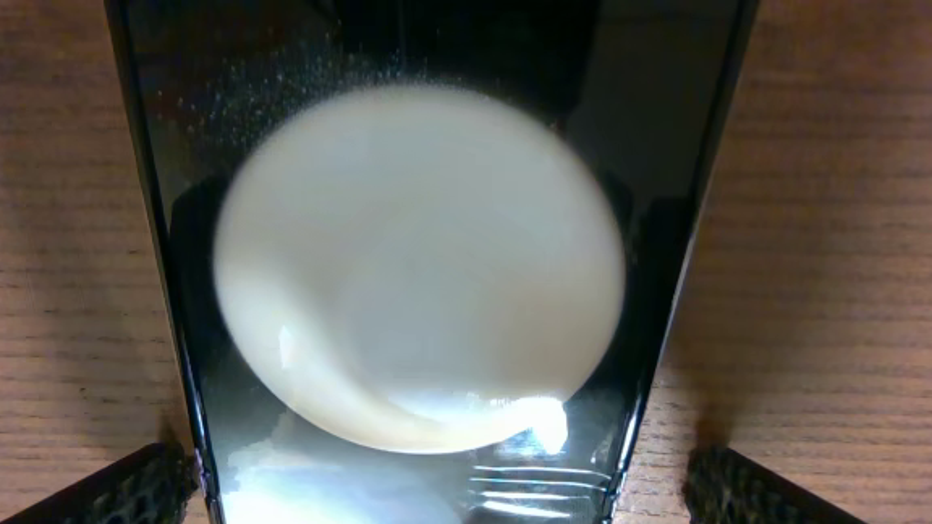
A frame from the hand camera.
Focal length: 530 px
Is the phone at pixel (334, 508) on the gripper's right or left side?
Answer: Left
